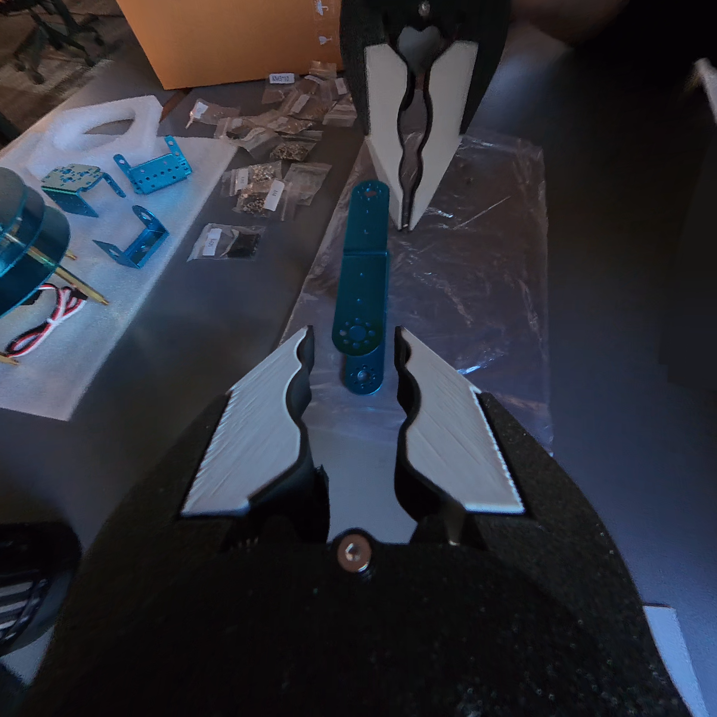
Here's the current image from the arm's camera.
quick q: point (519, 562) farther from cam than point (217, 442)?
No

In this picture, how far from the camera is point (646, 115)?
Roughly 11.5 inches.

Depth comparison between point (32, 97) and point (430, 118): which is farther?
My answer is point (32, 97).

